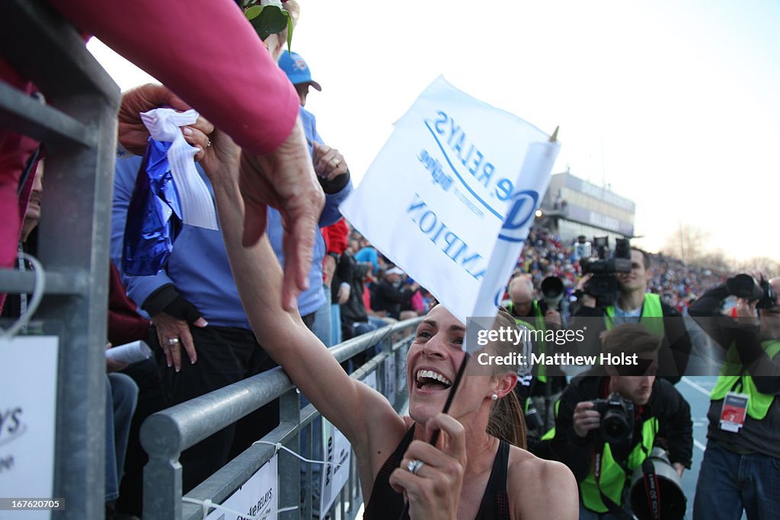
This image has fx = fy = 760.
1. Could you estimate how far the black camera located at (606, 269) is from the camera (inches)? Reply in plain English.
The camera sees the black camera located at (606, 269) at a depth of 124.2 inches.
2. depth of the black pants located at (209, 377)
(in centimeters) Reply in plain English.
Seen from the camera, the black pants located at (209, 377) lies at a depth of 176.7 centimeters.
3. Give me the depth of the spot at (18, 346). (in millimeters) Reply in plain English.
From where the picture was taken, the spot at (18, 346) is about 908 millimeters away.
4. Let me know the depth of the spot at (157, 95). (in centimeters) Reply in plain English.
The spot at (157, 95) is at a depth of 135.5 centimeters.
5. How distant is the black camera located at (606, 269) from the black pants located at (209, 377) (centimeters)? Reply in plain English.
A string stretched from the black pants located at (209, 377) to the black camera located at (606, 269) would measure 193.4 centimeters.
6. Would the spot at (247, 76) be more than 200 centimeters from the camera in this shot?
no
